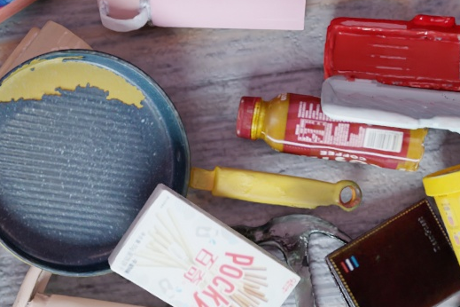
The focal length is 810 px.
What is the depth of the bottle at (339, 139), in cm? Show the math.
Opposite edges: (237, 114), (424, 142)
True size ≈ 17.8 cm
Size in pixels = sqrt((424 - 237)^2 + (142 - 114)^2) = 189 px
Depth = focal length * true size / size in pixels = 810 * 17.8 / 189 = 76.3 cm
